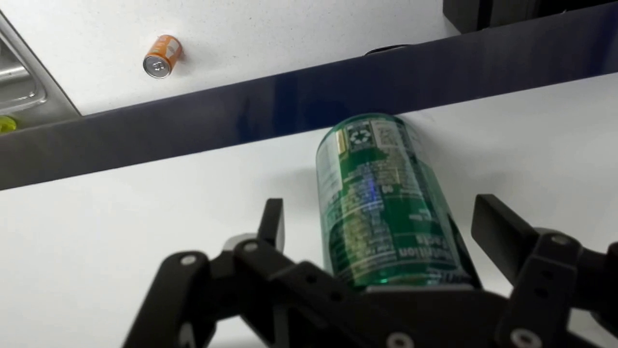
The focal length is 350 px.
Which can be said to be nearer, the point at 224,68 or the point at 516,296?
the point at 516,296

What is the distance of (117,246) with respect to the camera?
239mm

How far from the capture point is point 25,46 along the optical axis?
78.8 cm

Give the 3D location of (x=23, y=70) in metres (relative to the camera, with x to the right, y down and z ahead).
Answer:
(-0.686, -0.248, 0.846)

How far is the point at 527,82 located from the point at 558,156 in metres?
0.05

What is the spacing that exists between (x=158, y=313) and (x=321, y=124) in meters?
0.12

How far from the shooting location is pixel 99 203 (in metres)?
0.21

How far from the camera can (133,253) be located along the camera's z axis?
9.67 inches

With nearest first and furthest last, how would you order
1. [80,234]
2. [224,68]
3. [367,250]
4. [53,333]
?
[367,250], [80,234], [53,333], [224,68]

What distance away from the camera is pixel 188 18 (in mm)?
759

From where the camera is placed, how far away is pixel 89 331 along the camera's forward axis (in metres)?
0.32

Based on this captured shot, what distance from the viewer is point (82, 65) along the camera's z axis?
0.82 meters

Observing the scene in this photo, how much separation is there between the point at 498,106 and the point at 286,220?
136 mm

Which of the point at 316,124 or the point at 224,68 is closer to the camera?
the point at 316,124

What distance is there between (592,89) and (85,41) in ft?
3.01

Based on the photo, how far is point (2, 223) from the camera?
0.722 ft

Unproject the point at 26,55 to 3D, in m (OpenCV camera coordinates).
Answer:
(-0.644, -0.268, 0.802)

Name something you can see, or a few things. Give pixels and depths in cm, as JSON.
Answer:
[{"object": "green can", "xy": [386, 203], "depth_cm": 13.5}]
